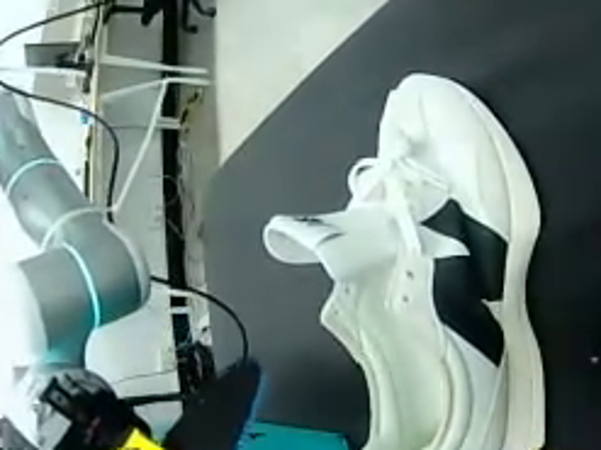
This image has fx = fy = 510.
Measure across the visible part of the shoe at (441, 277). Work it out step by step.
True size ≈ 14.9 cm
Edge pixels: (325, 324), (534, 240)
Apparent size = √((534 - 325)² + (324 - 240)²) = 225 px
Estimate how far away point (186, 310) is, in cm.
336.1
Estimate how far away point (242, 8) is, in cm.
262.2
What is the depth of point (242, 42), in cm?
261.3
